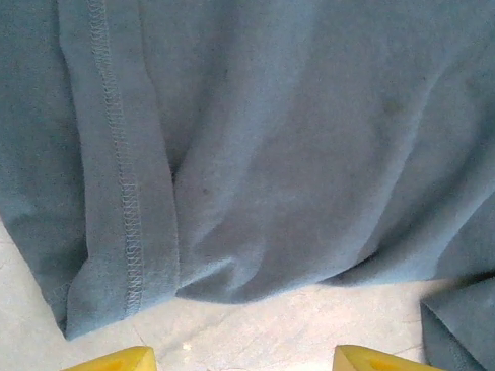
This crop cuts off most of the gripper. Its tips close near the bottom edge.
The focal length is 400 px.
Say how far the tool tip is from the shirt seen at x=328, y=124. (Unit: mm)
142mm
